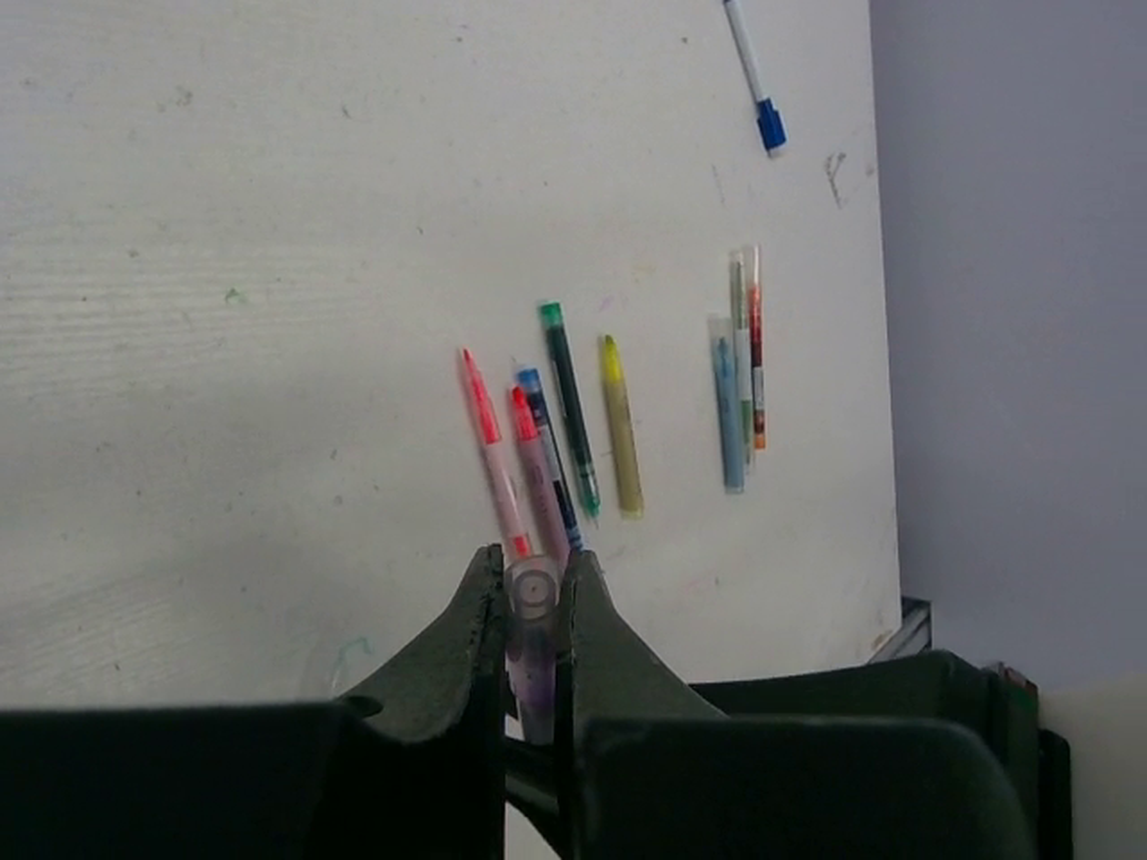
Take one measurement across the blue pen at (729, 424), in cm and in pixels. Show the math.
Physical size: about 12.0 cm
Opposite edges: (720, 317), (736, 494)
Size in the image = sqrt((736 - 720)^2 + (494 - 317)^2) = 178 px
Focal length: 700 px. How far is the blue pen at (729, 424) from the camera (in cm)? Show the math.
Distance from the camera = focal length * physical size / size in the image = 700 * 12.0 / 178 = 47.2 cm
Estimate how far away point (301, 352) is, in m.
0.269
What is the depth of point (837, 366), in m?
0.585
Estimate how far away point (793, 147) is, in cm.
52.3
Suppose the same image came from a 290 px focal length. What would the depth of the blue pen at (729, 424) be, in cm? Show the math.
Distance from the camera = focal length * physical size / size in the image = 290 * 12.0 / 178 = 19.6 cm
